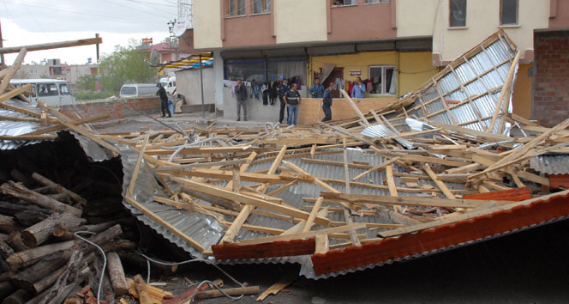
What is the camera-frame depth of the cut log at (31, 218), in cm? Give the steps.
Opposite edges: (15, 215), (50, 215)
Real size parallel to the image plane: about 35.9 cm
Size in the image = 50 - 15 = 35 px
Focal length: about 500 px
Depth = focal length * real size / size in the image = 500 * 35.9 / 35 = 512.9 cm
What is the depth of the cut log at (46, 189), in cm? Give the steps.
Opposite edges: (33, 190), (58, 189)
Real size parallel to the image plane: about 29.4 cm
Size in the image = sqrt((58 - 33)^2 + (190 - 189)^2) = 25 px
Depth = focal length * real size / size in the image = 500 * 29.4 / 25 = 588.0 cm
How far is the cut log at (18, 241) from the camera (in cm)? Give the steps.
Opposite edges: (11, 232), (21, 251)
Real size parallel to the image plane: about 19.5 cm
Size in the image = sqrt((21 - 11)^2 + (251 - 232)^2) = 21 px
Depth = focal length * real size / size in the image = 500 * 19.5 / 21 = 464.3 cm
